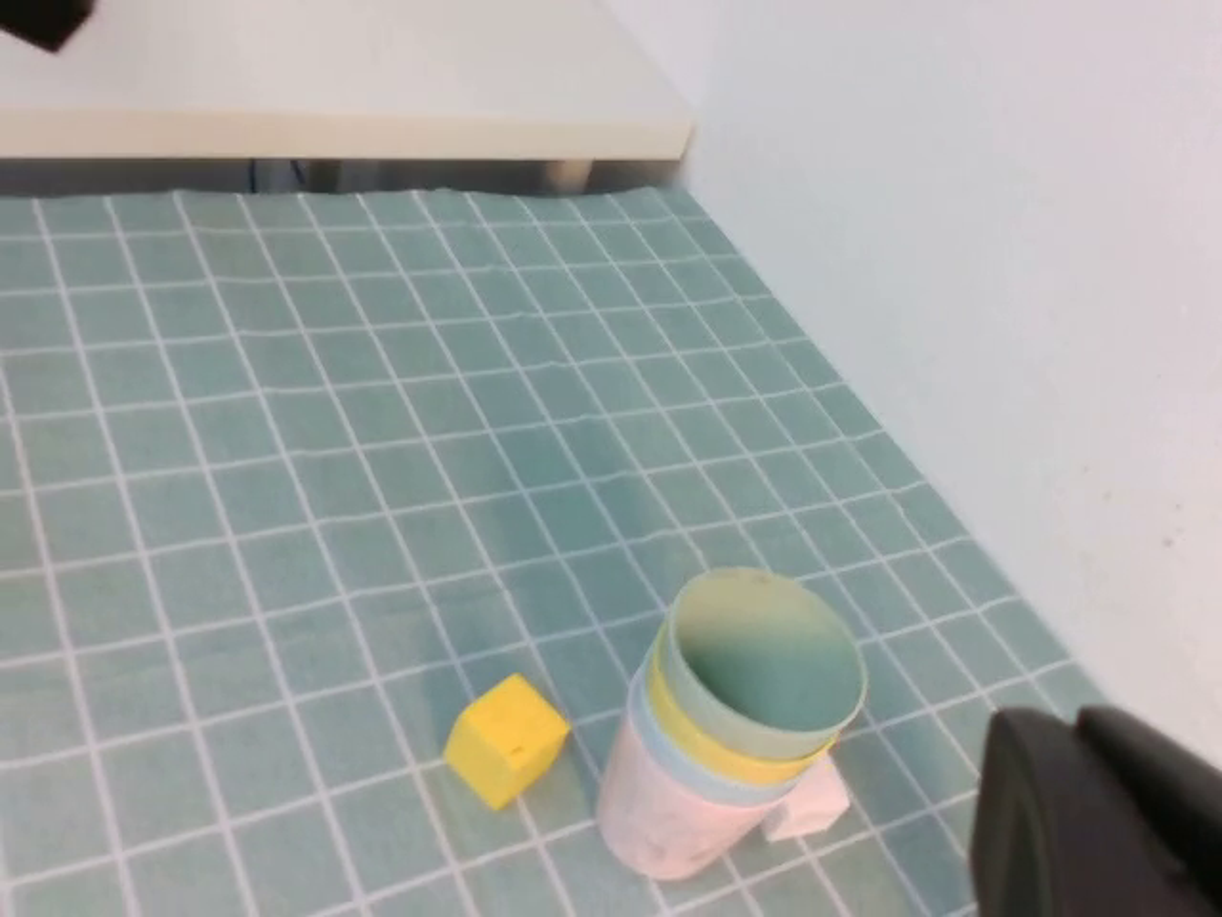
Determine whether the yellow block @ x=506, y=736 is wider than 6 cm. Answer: No.
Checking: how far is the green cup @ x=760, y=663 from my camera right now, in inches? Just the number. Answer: 18.2
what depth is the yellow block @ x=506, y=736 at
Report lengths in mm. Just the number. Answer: 471
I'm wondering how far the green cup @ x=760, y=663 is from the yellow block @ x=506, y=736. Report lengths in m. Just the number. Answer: 0.107
